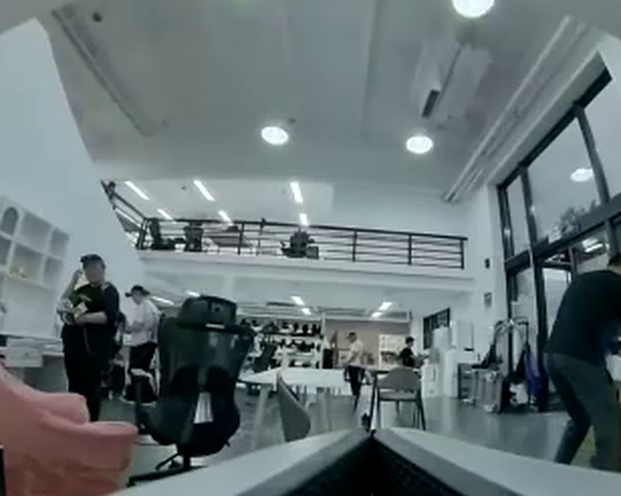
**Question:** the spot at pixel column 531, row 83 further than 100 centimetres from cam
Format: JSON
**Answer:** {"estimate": true}

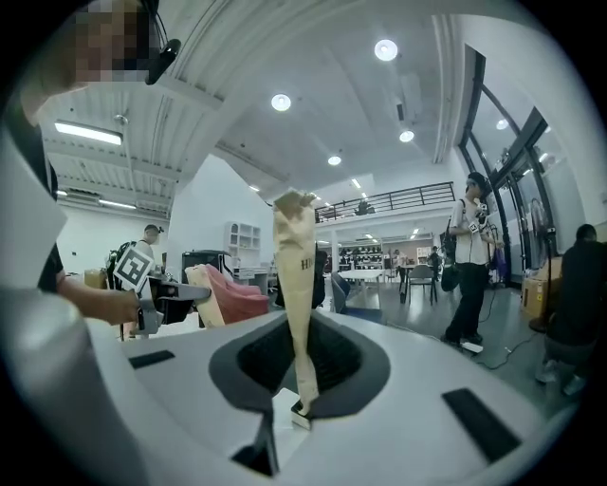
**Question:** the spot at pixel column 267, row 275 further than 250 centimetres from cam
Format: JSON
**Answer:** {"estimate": true}

